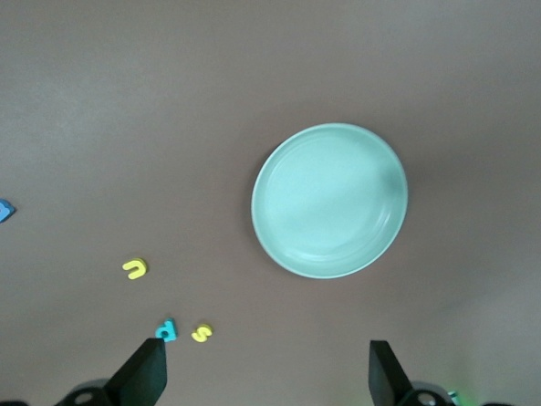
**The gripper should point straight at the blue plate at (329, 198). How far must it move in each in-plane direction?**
The planar move that aligns the end effector with the blue plate is 6.0 cm to the right and 5.3 cm up.

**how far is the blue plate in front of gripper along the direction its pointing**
Looking down the gripper's axis, the fingertips are behind the blue plate by 30.3 cm.

